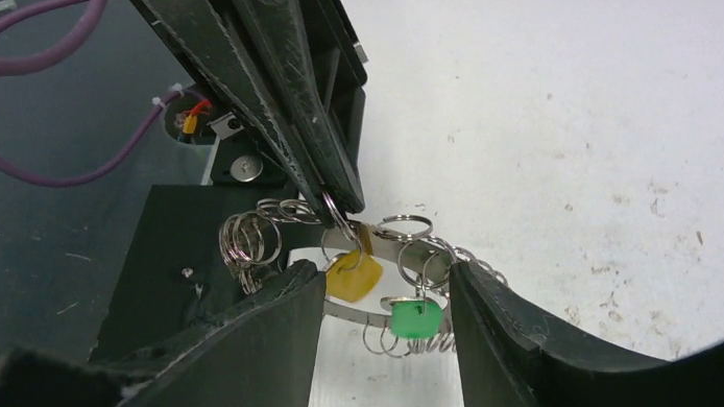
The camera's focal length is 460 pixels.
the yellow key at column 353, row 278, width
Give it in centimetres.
1.8cm
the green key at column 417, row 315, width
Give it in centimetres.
1.8cm
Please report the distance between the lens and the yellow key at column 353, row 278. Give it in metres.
0.167m
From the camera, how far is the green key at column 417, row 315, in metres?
0.166m
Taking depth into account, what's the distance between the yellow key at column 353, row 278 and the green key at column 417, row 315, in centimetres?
2.7cm
